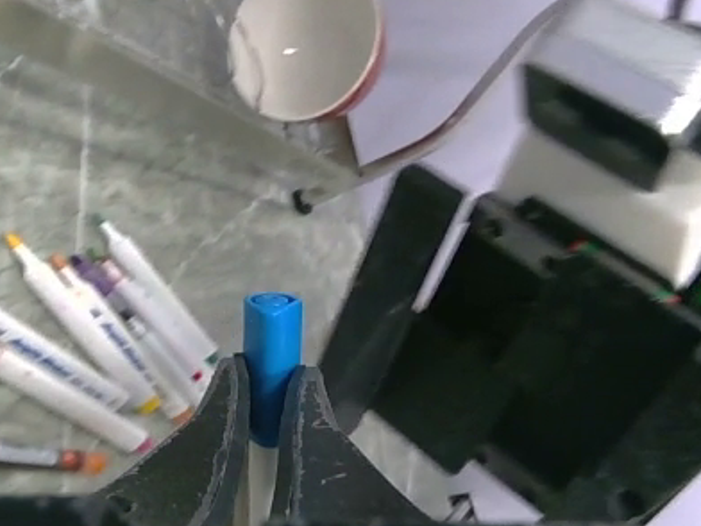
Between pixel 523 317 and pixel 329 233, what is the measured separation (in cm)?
45.7

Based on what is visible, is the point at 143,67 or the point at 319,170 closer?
the point at 143,67

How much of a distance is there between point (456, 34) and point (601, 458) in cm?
64.0

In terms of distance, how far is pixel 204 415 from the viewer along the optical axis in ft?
0.352

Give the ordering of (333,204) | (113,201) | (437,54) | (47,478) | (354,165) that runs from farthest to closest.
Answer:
1. (437,54)
2. (333,204)
3. (354,165)
4. (113,201)
5. (47,478)

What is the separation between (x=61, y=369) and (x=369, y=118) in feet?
1.827

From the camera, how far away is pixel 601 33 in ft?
0.534

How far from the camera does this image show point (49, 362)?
0.299 meters

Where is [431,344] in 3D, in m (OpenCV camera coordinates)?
(0.026, 0.026, 0.227)

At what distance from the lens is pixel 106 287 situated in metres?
0.345

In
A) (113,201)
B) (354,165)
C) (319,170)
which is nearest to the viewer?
(113,201)

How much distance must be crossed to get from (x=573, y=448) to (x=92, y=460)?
0.692 feet

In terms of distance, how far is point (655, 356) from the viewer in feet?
0.609

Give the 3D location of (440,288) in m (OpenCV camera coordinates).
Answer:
(0.027, 0.008, 0.217)

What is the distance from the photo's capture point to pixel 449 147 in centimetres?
76.0

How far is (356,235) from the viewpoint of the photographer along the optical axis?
2.332ft

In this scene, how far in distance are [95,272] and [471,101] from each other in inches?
12.93

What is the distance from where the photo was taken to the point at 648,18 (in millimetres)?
161

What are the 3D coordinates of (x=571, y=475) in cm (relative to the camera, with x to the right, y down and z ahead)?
(6.5, 6.3, 20.7)

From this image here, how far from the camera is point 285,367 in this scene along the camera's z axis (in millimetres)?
137

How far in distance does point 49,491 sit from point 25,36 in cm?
18.8

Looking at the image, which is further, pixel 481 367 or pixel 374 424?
pixel 374 424

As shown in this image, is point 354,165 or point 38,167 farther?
point 354,165
